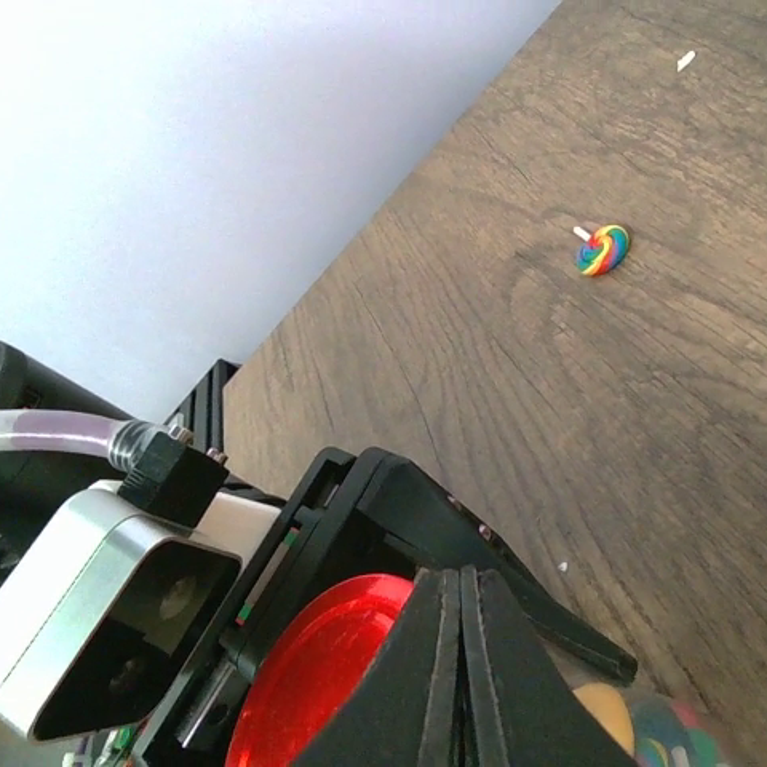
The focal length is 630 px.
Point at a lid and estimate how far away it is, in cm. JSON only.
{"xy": [318, 671], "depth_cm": 12.4}
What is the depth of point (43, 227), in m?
0.53
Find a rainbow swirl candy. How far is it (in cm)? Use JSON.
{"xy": [601, 248], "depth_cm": 30.0}
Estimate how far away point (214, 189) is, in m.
0.55
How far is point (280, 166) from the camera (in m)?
0.55
